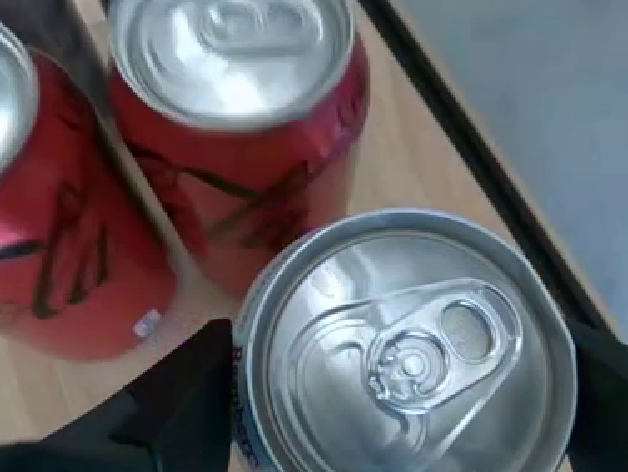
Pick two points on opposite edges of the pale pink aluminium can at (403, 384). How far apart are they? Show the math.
Real span ≈ 5.7 cm
Opposite edges: (234, 384), (575, 384)
Apparent span = 575 − 234 = 341 px
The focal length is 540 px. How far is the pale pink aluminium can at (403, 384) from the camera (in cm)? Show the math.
Depth = focal length × real span / apparent span = 540 × 5.7 / 341 = 9.0 cm
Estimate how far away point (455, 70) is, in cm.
140.0
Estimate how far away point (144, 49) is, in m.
0.121
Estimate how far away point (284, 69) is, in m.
0.120
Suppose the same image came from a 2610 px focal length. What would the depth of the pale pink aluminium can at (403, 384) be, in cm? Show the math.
Depth = focal length × real span / apparent span = 2610 × 5.7 / 341 = 43.6 cm
